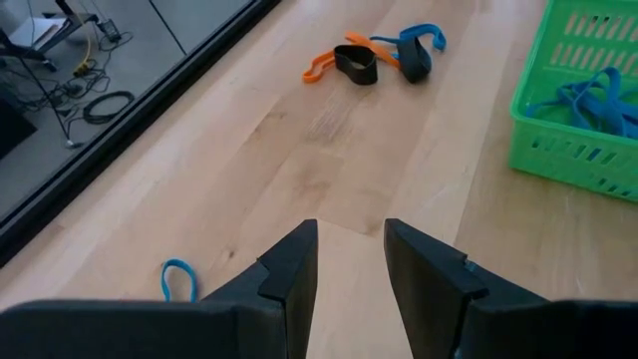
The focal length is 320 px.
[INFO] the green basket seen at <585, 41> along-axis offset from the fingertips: 0.184 meters
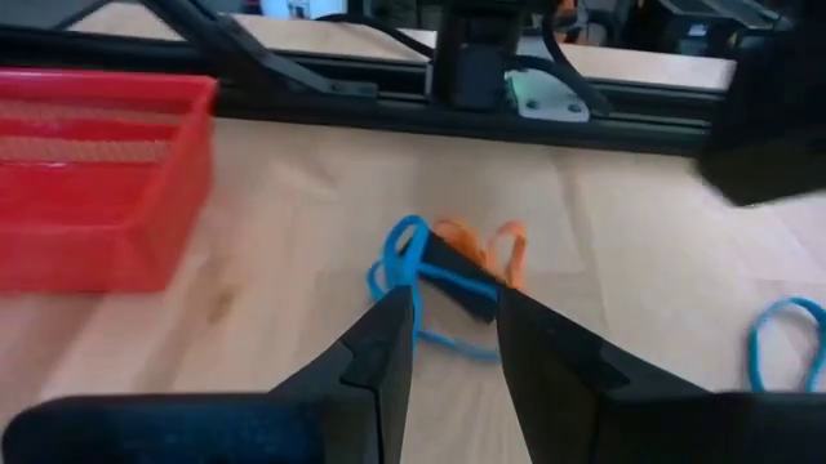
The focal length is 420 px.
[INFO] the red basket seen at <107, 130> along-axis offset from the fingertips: 0.145 meters
